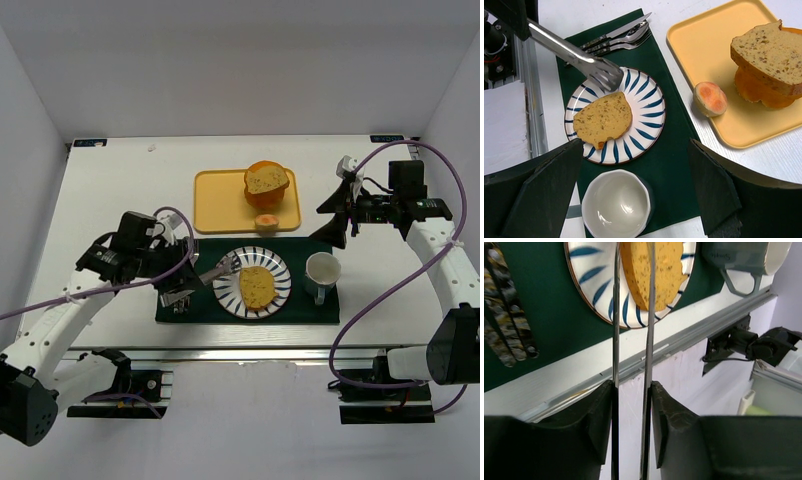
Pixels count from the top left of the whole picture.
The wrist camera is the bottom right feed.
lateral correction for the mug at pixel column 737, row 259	Right.
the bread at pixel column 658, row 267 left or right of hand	Right.
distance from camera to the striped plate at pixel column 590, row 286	22.6 centimetres.
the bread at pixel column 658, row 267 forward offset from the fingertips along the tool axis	17.2 centimetres.
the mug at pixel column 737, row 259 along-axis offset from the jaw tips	21.6 centimetres.
